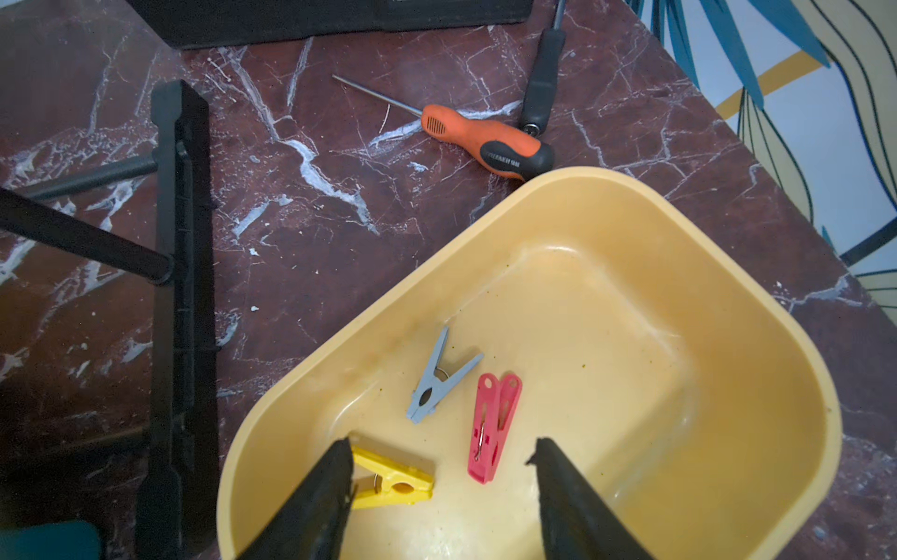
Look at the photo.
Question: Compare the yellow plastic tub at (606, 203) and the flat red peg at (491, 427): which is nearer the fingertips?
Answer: the flat red peg

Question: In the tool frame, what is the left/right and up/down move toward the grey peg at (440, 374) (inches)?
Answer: left: 0.1 inches, then down: 2.0 inches

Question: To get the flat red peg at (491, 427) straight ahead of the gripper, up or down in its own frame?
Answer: down

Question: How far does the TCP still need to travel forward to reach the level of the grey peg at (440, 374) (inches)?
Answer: 3.4 inches

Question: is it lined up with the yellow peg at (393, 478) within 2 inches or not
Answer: no

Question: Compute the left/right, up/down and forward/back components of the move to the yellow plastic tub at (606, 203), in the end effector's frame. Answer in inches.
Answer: right: 3.5 inches, then up: 1.8 inches, then forward: 4.2 inches

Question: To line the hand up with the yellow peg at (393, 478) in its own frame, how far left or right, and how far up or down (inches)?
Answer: left: 1.1 inches, then down: 3.3 inches

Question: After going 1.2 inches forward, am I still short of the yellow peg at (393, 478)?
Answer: yes

